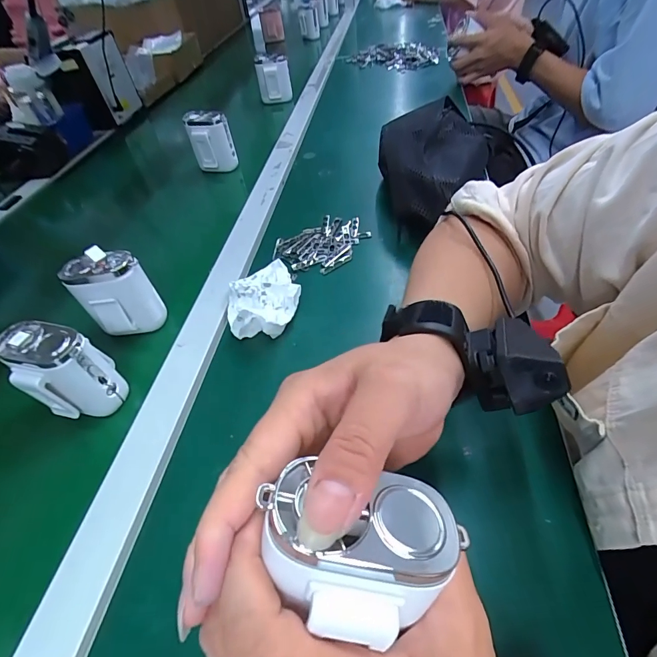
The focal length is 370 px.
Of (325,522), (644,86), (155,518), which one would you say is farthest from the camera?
(644,86)

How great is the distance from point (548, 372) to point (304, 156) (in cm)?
57.8

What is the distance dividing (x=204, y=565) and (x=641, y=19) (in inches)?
32.82

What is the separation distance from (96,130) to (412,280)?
0.819 m

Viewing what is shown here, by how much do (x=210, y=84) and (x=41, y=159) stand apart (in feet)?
1.323

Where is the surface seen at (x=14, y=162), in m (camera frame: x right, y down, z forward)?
(-0.557, -0.294, 0.664)

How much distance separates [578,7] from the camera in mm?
674

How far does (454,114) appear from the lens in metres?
0.491

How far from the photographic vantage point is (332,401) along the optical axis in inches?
6.28

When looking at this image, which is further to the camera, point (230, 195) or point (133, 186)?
point (133, 186)

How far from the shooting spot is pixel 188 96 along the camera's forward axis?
90.7 centimetres

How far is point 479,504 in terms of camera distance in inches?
9.93

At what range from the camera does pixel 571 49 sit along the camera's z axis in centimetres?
70.1

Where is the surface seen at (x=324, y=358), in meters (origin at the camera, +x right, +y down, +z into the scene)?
(-0.004, 0.030, 0.377)

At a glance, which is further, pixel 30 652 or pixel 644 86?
pixel 644 86

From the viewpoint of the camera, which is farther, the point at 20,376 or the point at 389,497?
the point at 20,376

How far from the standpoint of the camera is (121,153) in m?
0.846

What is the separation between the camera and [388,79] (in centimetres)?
87.0

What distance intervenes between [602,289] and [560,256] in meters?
0.040

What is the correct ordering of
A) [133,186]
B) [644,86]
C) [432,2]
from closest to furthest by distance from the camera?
[644,86] → [133,186] → [432,2]

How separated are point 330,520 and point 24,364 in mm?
285

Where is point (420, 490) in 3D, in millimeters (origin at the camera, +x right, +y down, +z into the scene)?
(35, 61, 142)

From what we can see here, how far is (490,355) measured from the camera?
19.8cm
